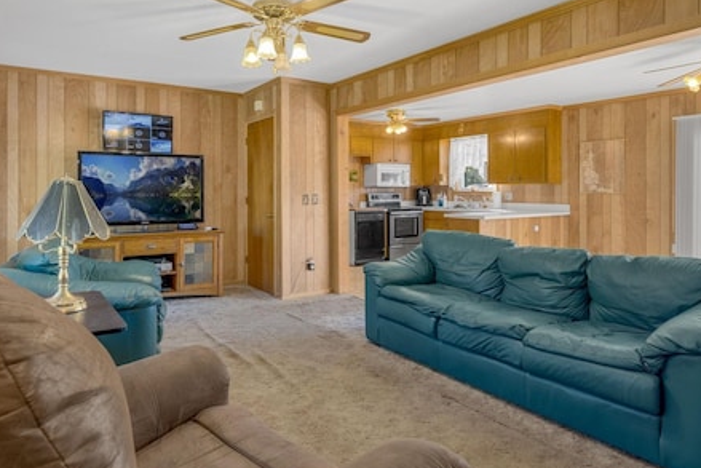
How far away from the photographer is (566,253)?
3.28 metres

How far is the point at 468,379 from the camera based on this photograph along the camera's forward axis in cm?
308

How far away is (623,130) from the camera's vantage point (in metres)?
6.11

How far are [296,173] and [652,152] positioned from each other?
13.8 feet

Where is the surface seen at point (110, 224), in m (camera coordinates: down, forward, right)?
(-0.11, 4.88, -2.60)

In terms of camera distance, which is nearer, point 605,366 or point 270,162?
point 605,366

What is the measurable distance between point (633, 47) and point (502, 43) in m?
0.88

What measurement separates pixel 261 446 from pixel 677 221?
5.85 m

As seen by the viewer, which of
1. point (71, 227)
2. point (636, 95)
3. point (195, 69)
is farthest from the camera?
point (636, 95)

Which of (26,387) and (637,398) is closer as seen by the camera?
(26,387)

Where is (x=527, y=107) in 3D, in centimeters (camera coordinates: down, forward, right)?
(-177, 671, 243)

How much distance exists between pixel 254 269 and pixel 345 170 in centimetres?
168

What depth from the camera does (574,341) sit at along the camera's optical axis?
259 centimetres

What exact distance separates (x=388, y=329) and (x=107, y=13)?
3046mm

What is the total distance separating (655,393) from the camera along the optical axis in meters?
2.28

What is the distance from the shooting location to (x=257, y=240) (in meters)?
5.73

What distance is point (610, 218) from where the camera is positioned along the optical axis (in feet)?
20.8

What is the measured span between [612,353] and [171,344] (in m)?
2.95

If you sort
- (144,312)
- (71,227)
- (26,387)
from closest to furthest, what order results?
(26,387) → (71,227) → (144,312)

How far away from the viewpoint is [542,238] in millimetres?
6794

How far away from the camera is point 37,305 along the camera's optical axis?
67 cm

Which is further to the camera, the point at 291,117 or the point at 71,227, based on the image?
the point at 291,117

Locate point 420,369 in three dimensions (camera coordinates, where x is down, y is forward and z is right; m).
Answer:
(0.90, 3.35, 0.46)
